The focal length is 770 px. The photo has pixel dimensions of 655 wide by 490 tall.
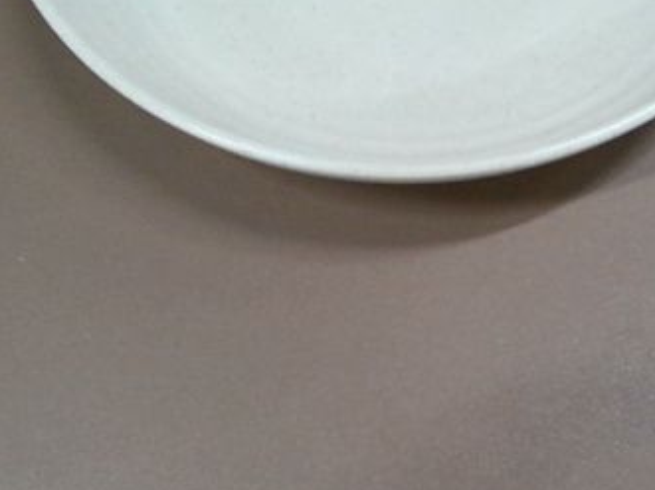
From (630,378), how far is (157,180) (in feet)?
0.388

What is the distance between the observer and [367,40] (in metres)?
0.195

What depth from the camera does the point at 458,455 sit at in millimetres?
158

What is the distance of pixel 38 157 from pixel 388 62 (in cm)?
8.7

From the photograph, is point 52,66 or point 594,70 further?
point 52,66

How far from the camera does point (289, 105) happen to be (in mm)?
190

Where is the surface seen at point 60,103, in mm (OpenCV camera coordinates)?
(-64, -34, 202)

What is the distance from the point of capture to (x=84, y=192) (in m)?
0.192

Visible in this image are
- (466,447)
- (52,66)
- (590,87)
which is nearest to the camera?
(466,447)

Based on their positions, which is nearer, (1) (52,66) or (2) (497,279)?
(2) (497,279)

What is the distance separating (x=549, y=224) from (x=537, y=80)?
3.7 centimetres

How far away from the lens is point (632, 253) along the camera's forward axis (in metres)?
0.168

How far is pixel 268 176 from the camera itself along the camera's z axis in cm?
18.7

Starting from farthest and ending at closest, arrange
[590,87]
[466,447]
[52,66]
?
[52,66] > [590,87] > [466,447]

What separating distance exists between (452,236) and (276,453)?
0.062m

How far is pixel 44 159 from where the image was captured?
0.197 m

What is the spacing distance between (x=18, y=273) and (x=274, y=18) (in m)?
0.086

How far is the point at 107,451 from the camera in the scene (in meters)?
0.170

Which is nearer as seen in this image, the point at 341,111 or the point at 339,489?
the point at 339,489

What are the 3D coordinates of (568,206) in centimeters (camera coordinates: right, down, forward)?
(5.6, -0.9, 17.4)

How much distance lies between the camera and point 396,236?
0.177m

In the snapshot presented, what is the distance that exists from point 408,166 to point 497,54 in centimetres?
5.4

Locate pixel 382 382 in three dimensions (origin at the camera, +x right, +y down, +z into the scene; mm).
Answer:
(12, 30, 166)
